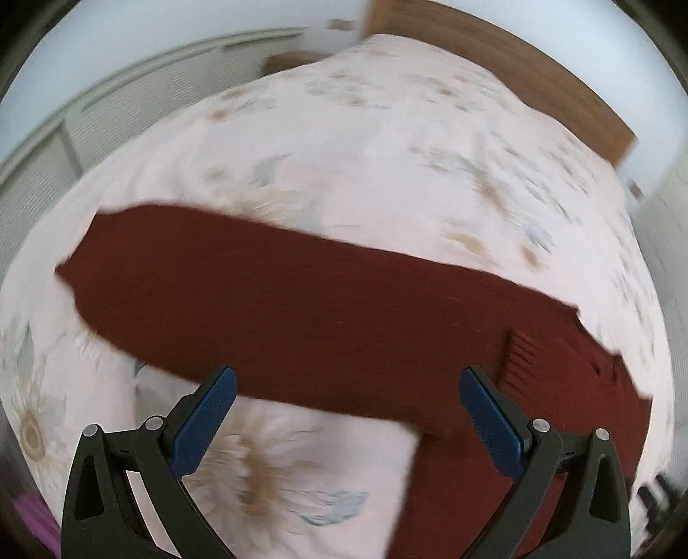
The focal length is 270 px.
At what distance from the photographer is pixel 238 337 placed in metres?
0.199

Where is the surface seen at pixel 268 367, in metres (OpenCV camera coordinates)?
(-0.061, 0.061, 0.193)

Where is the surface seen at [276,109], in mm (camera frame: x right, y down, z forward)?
(-138, -353, 422)

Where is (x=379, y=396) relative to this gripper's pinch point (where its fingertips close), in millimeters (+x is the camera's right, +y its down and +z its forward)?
(26, 50, 65)

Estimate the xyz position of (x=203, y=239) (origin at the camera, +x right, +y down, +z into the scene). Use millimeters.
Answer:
(-144, -50, 236)

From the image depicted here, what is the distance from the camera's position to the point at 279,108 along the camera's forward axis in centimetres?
42.6

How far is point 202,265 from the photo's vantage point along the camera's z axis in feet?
0.729

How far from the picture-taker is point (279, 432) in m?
0.177

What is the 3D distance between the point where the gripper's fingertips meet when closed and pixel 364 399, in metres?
0.083

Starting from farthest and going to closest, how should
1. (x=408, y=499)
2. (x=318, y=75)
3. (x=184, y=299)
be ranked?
1. (x=318, y=75)
2. (x=184, y=299)
3. (x=408, y=499)

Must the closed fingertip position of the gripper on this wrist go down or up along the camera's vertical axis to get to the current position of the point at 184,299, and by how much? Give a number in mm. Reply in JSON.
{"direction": "up", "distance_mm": 25}

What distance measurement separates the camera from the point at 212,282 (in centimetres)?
21.7

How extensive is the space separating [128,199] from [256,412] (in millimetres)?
308

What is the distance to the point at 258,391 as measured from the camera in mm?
184

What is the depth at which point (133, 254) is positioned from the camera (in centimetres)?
21.1

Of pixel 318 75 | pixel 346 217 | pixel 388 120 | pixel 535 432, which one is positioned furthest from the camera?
pixel 318 75

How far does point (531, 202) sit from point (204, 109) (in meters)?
0.670

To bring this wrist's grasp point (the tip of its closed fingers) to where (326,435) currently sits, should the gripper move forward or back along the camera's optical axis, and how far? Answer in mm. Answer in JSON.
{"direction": "forward", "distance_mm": 52}

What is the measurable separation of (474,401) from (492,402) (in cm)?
1.4

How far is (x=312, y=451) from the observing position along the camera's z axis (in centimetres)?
17.5

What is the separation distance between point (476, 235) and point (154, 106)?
2.978 ft

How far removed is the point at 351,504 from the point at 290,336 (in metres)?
0.148

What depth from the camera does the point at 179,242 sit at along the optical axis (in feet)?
0.752

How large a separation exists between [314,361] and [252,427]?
0.241 feet

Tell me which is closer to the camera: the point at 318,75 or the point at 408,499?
the point at 408,499

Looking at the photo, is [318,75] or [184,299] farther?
[318,75]

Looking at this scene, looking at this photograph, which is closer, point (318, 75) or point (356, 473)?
point (356, 473)
